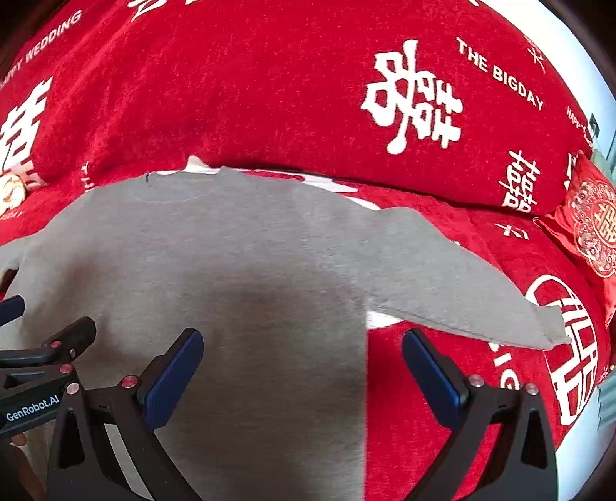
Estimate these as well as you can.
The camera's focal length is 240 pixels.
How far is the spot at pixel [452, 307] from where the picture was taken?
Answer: 177 mm
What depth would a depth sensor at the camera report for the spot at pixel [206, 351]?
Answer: 134 mm
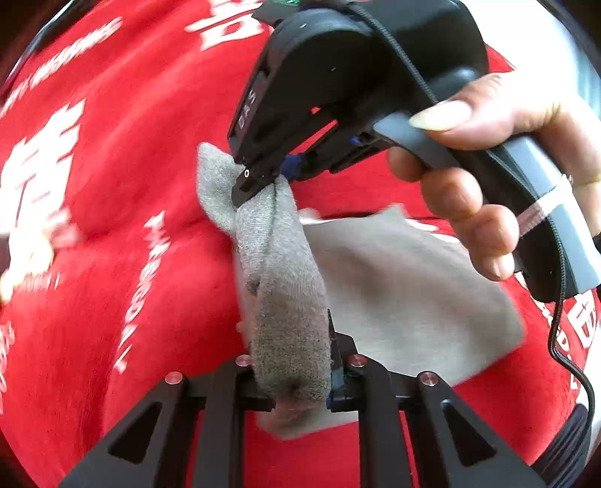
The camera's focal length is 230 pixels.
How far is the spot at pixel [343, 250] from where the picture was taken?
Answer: 299 mm
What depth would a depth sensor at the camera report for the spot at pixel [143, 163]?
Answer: 263 mm
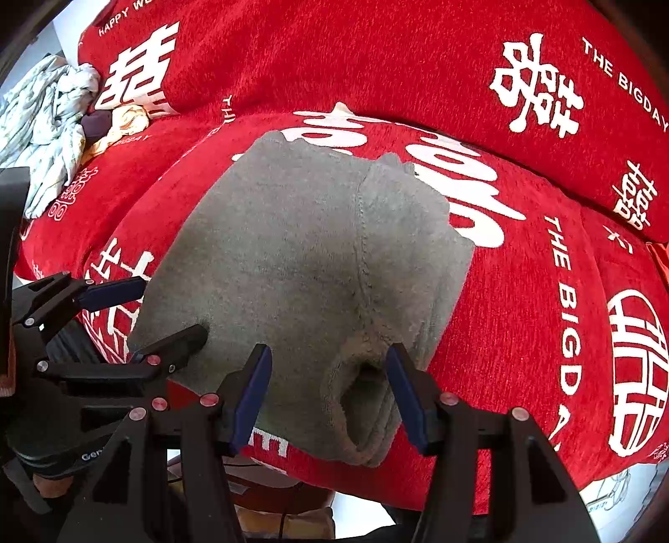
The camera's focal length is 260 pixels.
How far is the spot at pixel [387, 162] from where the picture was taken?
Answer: 257 mm
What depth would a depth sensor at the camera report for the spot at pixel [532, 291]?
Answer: 196 mm
